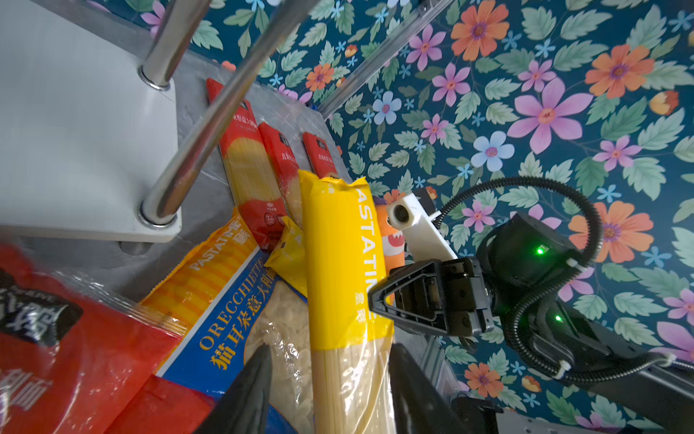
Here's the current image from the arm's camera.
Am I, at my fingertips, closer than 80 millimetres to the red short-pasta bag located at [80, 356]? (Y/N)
N
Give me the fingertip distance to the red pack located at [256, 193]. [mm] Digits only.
316
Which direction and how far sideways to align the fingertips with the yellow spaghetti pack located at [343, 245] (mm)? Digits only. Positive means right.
11
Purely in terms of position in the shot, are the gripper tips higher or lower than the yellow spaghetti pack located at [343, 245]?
lower
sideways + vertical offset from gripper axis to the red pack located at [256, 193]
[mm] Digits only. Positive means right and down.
-113, 46
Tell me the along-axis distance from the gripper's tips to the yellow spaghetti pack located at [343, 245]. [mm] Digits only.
122
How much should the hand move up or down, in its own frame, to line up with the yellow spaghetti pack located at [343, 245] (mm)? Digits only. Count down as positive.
28
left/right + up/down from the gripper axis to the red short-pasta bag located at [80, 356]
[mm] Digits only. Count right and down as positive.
-149, 44
